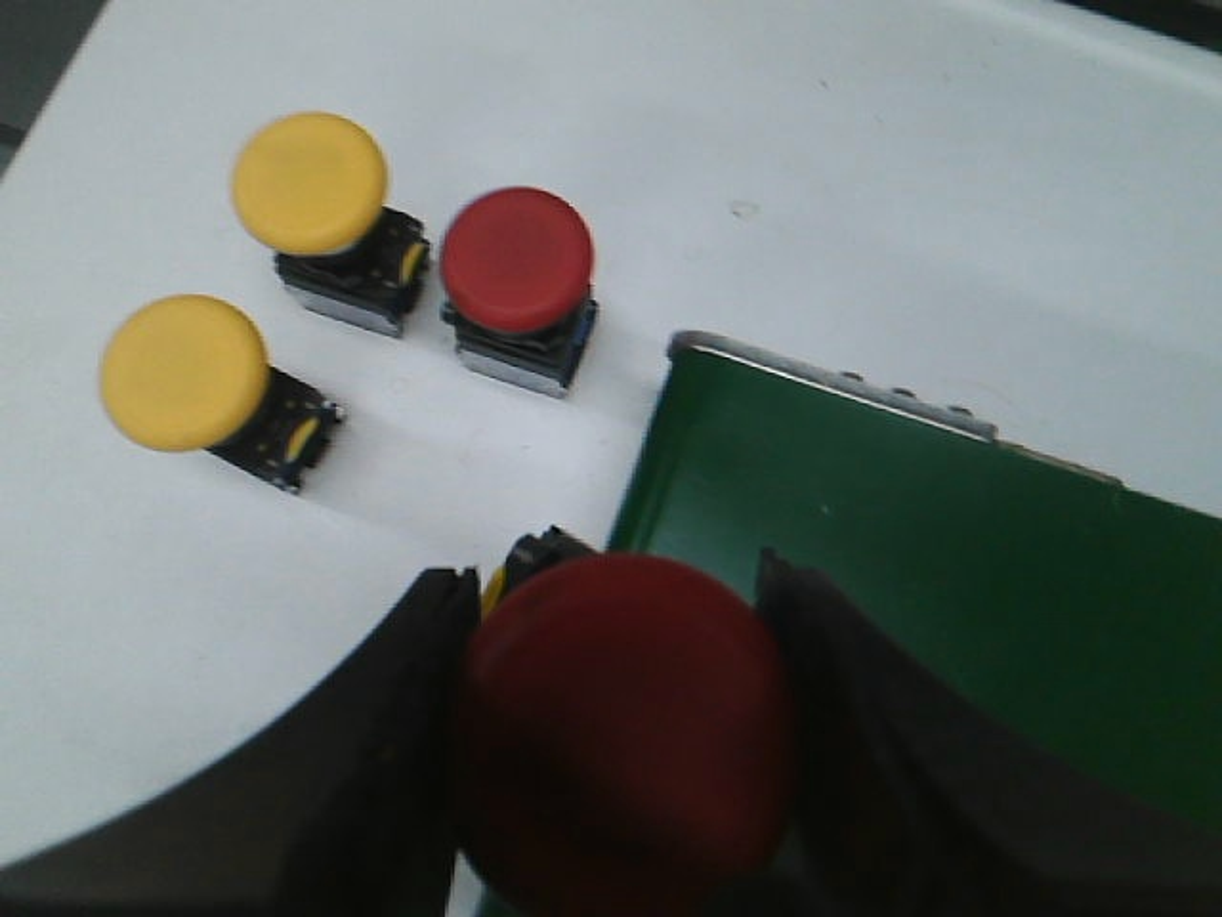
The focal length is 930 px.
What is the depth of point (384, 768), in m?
0.080
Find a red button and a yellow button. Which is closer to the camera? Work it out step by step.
Red button: pixel (625, 726), depth ≈ 9.8 cm
Yellow button: pixel (310, 186), depth ≈ 23.3 cm
Comparison: 9.8 < 23.3
Closer to the camera: red button
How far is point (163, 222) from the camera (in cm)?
30.9
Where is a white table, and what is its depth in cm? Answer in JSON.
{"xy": [802, 172], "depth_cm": 31.9}
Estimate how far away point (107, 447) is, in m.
0.291
